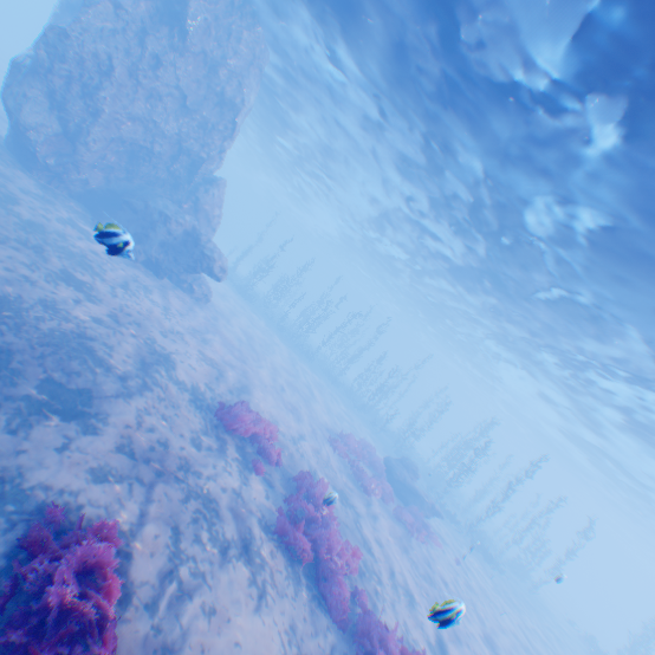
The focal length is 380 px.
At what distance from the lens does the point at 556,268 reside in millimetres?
16358

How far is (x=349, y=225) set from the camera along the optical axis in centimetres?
3956

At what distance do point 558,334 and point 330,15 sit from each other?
19.1 meters

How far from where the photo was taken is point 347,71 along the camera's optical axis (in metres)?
16.2

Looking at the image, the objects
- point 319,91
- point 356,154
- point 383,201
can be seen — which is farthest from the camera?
point 383,201

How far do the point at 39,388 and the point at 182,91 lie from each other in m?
16.5

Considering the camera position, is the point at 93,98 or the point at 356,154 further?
the point at 356,154

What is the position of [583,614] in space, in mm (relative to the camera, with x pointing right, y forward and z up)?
(31548, 49244, -35434)

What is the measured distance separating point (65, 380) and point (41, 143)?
506 inches

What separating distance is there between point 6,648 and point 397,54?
1674cm

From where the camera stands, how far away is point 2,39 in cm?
5064

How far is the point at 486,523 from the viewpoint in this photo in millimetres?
45143

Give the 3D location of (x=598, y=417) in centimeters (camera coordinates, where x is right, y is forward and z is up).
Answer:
(1921, 2786, -639)

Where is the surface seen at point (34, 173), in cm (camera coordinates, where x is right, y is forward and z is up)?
(-1253, 1550, 660)

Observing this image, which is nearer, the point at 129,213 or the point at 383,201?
the point at 129,213

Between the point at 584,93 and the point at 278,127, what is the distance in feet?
86.3

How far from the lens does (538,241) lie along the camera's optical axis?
618 inches

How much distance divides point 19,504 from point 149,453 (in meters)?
2.60

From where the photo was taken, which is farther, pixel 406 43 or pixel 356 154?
pixel 356 154

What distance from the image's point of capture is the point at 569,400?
2985 centimetres

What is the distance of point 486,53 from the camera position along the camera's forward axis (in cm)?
1027

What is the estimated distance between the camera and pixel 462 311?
32730mm

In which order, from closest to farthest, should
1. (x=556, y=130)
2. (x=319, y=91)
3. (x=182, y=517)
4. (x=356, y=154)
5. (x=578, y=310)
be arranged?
1. (x=182, y=517)
2. (x=556, y=130)
3. (x=578, y=310)
4. (x=319, y=91)
5. (x=356, y=154)
